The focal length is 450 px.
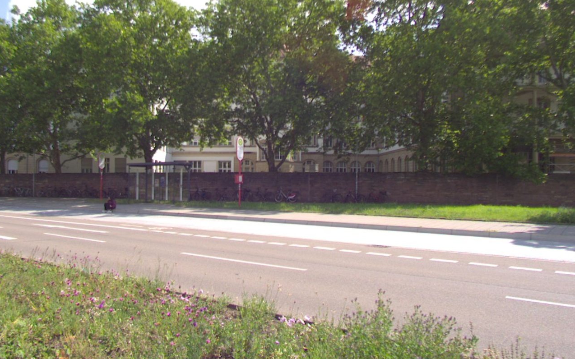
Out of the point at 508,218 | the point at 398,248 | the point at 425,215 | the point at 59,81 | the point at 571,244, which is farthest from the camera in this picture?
the point at 59,81

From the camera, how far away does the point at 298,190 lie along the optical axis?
3455 centimetres

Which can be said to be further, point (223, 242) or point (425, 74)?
point (425, 74)

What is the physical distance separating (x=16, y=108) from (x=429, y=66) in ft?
96.5

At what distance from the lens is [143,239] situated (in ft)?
39.7

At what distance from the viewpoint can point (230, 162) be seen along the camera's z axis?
220 feet

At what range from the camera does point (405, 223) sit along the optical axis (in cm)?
1616

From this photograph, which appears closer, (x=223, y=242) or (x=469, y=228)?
(x=223, y=242)

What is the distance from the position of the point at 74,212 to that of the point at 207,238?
16.0 m

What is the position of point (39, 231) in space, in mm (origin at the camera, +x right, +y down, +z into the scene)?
(-7940, 1635, 13729)

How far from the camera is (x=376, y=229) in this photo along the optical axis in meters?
15.4

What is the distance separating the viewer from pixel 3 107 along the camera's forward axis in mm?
31801

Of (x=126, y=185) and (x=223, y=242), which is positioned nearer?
(x=223, y=242)

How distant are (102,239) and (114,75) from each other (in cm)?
2242

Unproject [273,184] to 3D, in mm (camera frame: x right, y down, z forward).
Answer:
(-1114, 380, 34834)

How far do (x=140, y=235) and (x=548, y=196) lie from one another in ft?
99.5

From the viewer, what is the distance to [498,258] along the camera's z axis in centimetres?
1022

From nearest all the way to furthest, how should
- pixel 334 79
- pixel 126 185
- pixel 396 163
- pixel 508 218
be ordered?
pixel 508 218, pixel 334 79, pixel 126 185, pixel 396 163

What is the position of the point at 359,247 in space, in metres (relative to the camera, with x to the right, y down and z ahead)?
(1.78, 1.65, 11.67)

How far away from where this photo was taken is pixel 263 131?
106 ft

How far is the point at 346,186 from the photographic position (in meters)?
34.2

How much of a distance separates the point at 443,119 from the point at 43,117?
29.3 metres

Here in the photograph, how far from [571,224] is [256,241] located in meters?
9.92
